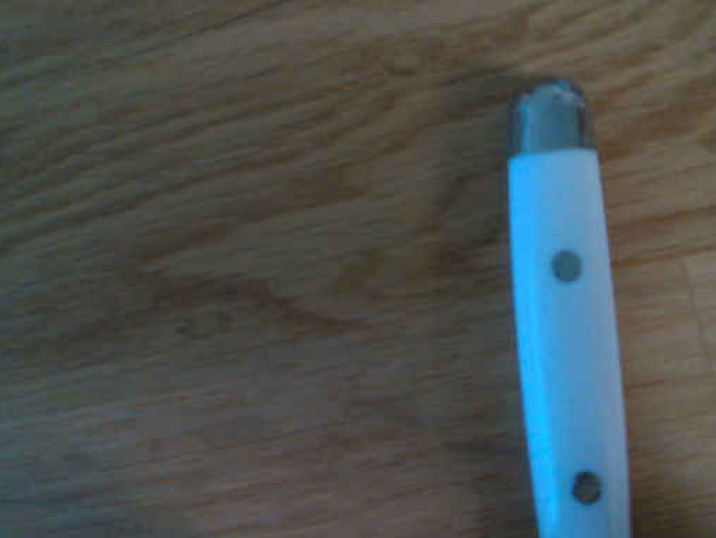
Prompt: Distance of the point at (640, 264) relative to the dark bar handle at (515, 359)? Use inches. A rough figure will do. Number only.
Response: Not in this picture.

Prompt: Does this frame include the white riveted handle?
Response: Yes.

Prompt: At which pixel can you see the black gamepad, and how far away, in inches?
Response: Not in frame.

